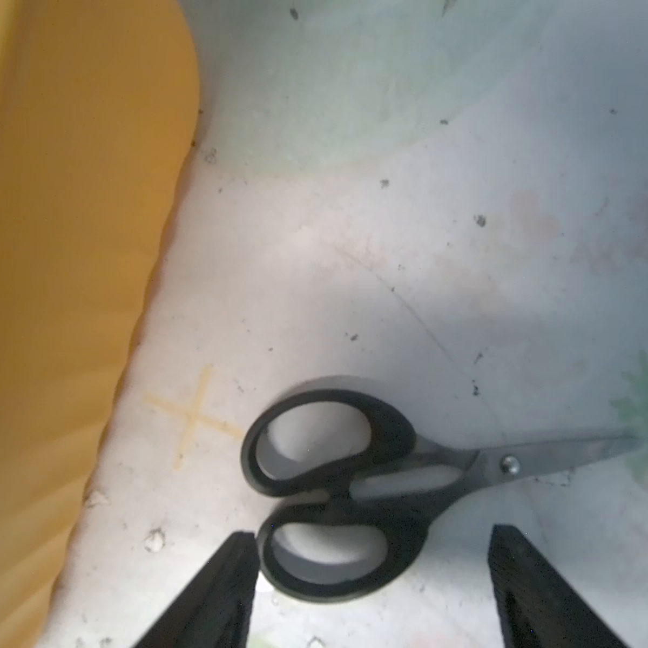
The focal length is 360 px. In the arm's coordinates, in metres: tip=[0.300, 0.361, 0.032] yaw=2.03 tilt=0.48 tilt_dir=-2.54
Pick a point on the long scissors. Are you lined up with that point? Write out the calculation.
Long scissors: pixel (399, 514)
Where the gripper would land: (370, 514)
Error right in the picture ≈ 0.009 m
Error up in the picture ≈ 0.000 m
Picture right, in the arm's axes = (cos(yaw), sin(yaw)) = (cos(2.03), sin(2.03)) = (-0.443, 0.896)
Picture up, in the arm's axes = (-sin(yaw), cos(yaw)) = (-0.896, -0.443)
Move = error right × picture right + error up × picture up = 0.009 × (-0.443, 0.896) + 0.000 × (-0.896, -0.443) = (-0.004, 0.008) m
Target = tip + move = (0.300, 0.361) + (-0.004, 0.008) = (0.296, 0.369) m
Length of the move = √((-0.004)² + 0.008²) = 0.009 m
Lined up (within 0.02 m)? 0.009 < 0.02, so yes
